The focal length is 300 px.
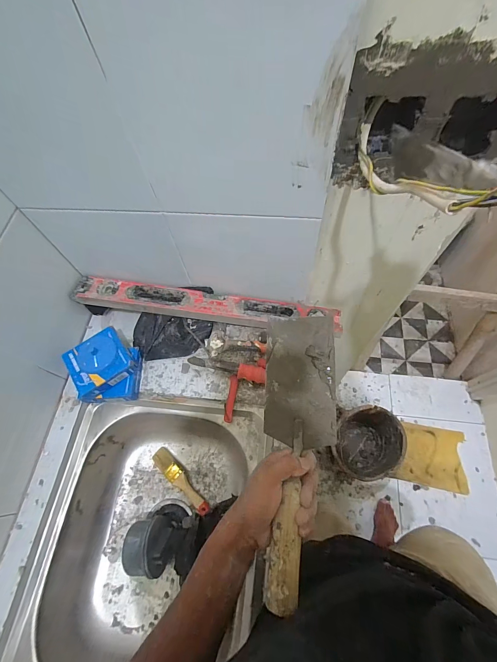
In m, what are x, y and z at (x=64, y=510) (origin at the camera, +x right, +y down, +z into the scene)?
(-0.340, 0.332, 0.552)

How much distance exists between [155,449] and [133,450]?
0.048m

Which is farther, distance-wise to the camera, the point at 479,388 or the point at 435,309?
the point at 435,309

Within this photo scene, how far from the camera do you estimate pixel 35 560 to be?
514mm

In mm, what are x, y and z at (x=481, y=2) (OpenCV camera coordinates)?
(192, -271, 247)

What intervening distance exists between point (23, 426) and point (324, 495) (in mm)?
1165

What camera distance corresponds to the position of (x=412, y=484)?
126.6 centimetres

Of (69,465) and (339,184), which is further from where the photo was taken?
(69,465)

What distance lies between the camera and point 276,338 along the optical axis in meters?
0.422

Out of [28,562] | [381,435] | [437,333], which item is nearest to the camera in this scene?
[28,562]

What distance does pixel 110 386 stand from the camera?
58.9cm

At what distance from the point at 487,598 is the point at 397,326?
1299mm

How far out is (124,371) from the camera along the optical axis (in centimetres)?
58.2

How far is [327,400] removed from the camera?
390 millimetres

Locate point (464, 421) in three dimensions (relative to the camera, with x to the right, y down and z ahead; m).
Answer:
(0.988, 0.414, 1.372)

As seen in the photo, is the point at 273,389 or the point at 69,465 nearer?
the point at 273,389

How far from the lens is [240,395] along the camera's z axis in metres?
0.611

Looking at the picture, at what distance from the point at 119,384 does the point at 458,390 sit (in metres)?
1.523

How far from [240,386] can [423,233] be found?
426 mm

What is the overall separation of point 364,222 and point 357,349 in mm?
497

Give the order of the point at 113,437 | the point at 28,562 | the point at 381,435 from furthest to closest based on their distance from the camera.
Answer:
1. the point at 381,435
2. the point at 113,437
3. the point at 28,562

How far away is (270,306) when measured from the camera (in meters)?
0.669

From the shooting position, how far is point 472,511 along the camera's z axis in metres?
1.211
